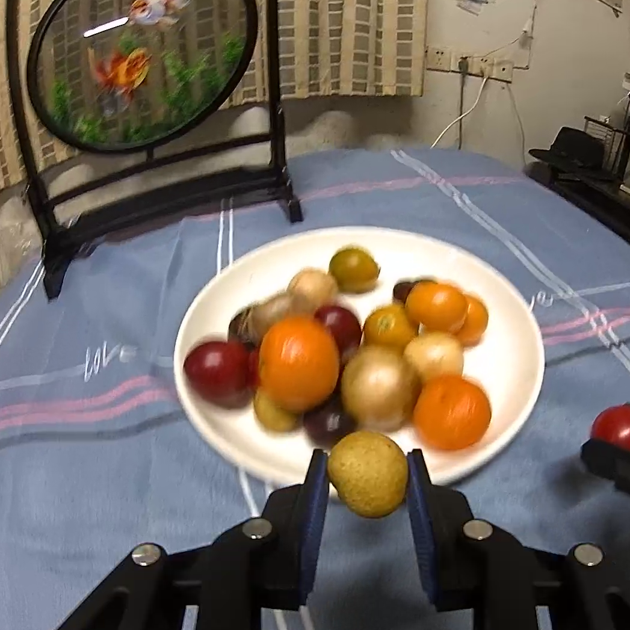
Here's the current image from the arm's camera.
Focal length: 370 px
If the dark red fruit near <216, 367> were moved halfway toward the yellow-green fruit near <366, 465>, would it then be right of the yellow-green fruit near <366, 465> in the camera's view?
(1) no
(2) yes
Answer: 1
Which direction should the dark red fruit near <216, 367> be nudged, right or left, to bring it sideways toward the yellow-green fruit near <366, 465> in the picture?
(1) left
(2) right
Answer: 2
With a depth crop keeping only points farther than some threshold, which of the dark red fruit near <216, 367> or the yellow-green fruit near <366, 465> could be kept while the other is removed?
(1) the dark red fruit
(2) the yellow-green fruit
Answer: 1
